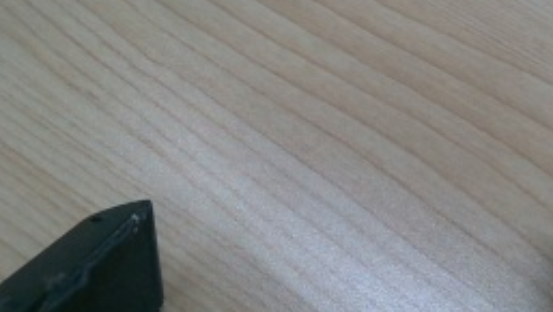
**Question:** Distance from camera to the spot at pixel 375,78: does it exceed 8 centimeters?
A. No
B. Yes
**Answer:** B

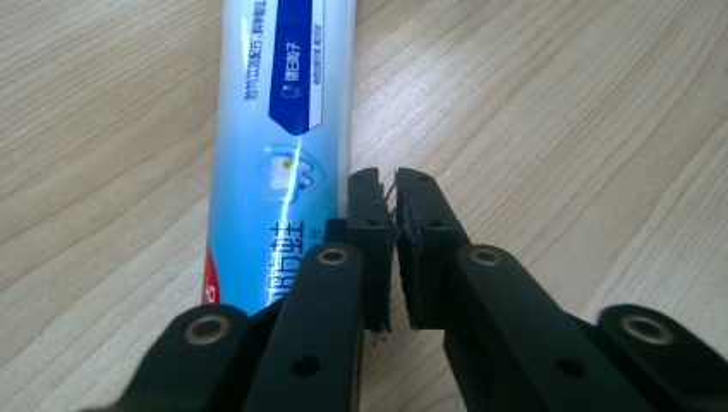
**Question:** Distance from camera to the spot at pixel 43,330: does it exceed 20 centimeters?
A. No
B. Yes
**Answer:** A

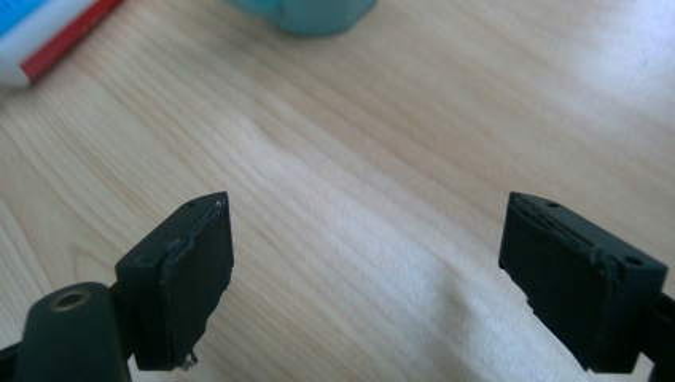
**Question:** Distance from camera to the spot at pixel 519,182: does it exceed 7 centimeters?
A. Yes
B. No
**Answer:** A

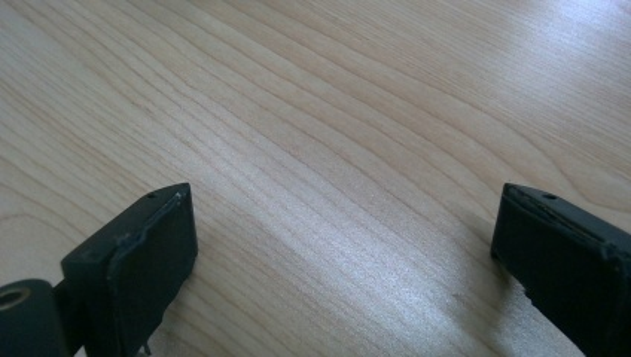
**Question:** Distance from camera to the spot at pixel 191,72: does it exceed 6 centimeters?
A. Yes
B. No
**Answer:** A

